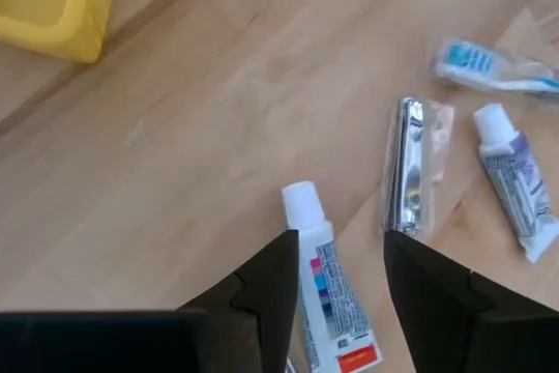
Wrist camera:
- What's the offset between my fingertips and the wrapped nail clipper seen at <406, 165>, per axis of my own frame?
1: 3.8 cm to the right / 0.8 cm up / 7.2 cm forward
2: 3.8 cm to the left / 0.8 cm up / 7.2 cm forward
- 1
- what move, relative to the hand itself, reaches the wrapped blue toothbrush seen at <523, 77>
1: 12.4 cm to the left / 5.0 cm up / 12.9 cm forward
2: 12.4 cm to the right / 5.0 cm down / 12.9 cm forward
3: 12.4 cm to the left / 5.0 cm down / 12.9 cm forward
4: 12.4 cm to the right / 5.0 cm up / 12.9 cm forward
- 4
- How far does the hand need to go straight ahead to be even with the purple-printed tube seen at <512, 181>?
1: 15.5 cm
2: 8.5 cm
- 2
- Is it a move to the right to line the TCP up with the purple-printed tube seen at <512, 181>?
1: No
2: Yes
- 2
